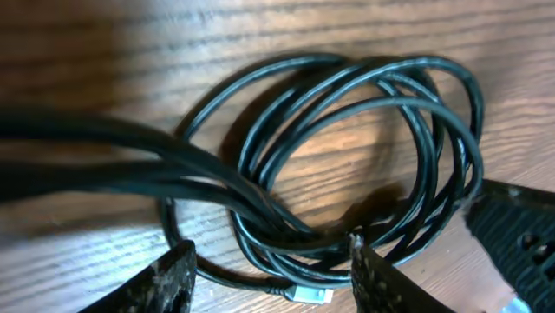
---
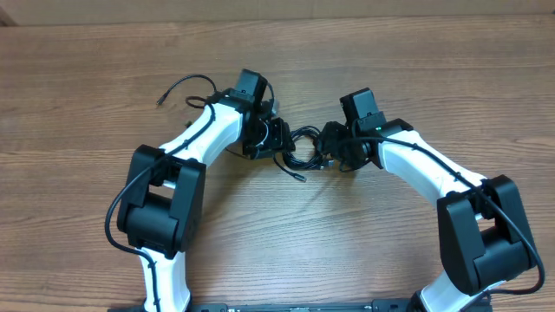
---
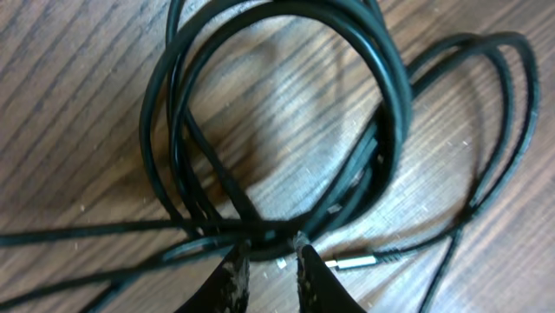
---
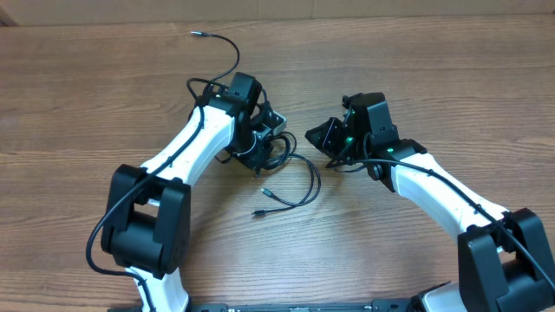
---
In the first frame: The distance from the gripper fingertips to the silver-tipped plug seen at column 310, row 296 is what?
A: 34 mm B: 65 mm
B
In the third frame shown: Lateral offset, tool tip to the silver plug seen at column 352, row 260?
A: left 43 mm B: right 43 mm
B
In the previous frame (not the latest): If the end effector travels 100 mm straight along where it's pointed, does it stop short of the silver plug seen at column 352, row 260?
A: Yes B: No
B
